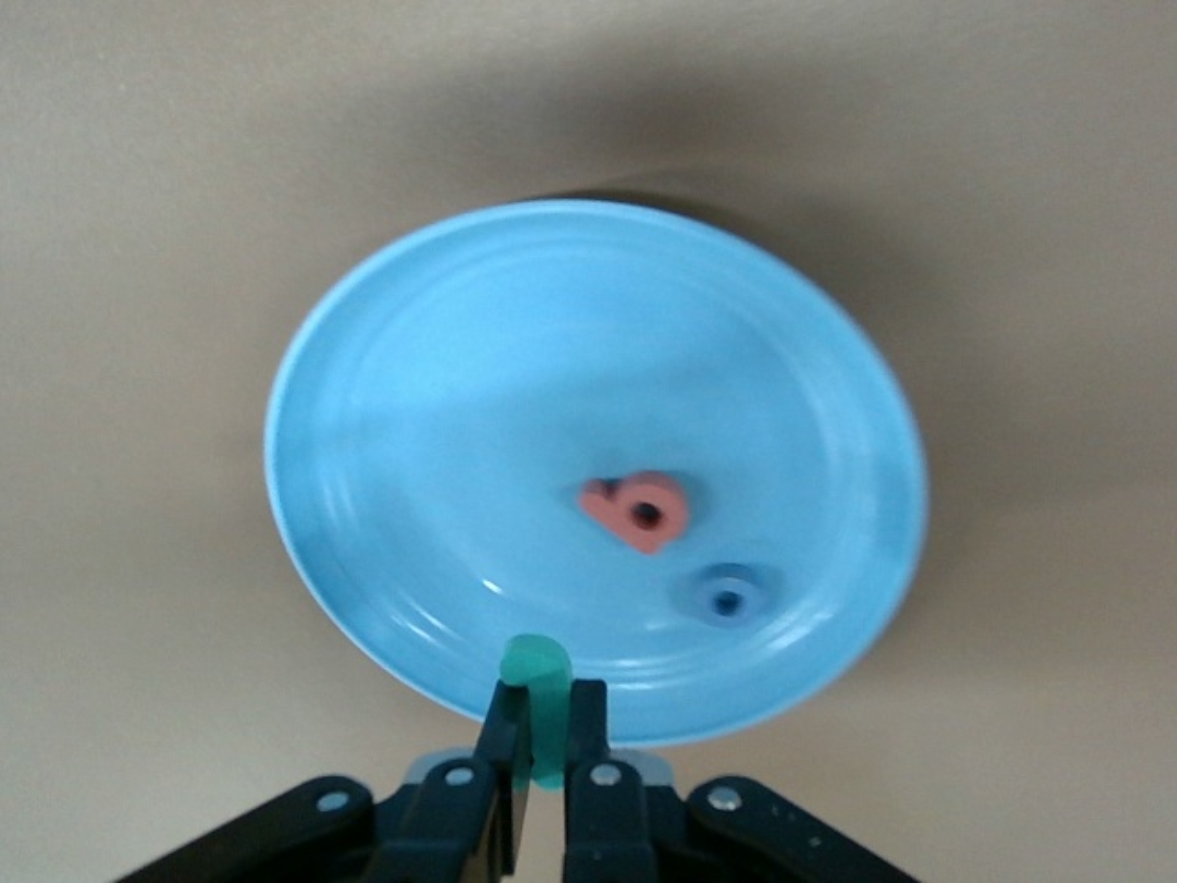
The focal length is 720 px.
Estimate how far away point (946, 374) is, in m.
0.204
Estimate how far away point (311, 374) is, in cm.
20.4
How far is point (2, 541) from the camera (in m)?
0.279
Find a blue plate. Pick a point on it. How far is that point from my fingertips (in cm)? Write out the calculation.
Where the fingertips would meet: at (549, 719), depth ≈ 16.4 cm
Blue plate: at (528, 350), depth ≈ 20.8 cm
Forward = object depth − fingertip depth = 20.8 − 16.4 = 4.4 cm
Right of the fingertips ≈ -0.9 cm
Down from the fingertips ≈ -9.1 cm
Straight-line distance = √(forward² + right² + down²) = √(4.4² + (-0.9)² + (-9.1)²) = 10.1 cm
